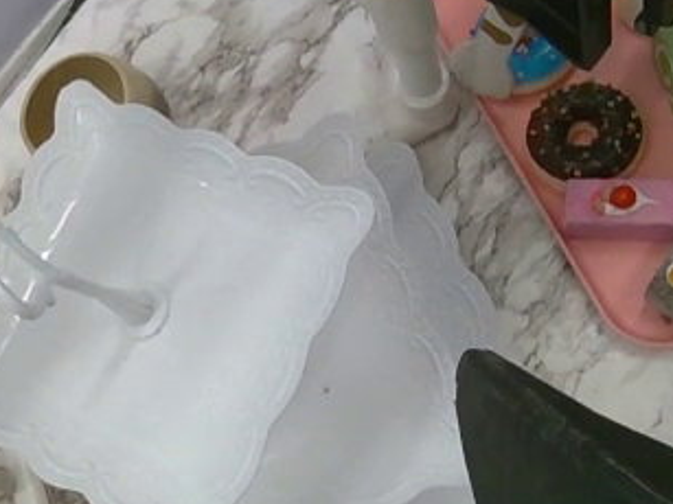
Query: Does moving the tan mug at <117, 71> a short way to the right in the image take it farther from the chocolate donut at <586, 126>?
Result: No.
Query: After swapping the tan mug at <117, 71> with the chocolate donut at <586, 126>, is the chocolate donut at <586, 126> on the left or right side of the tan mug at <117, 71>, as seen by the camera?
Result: Left.
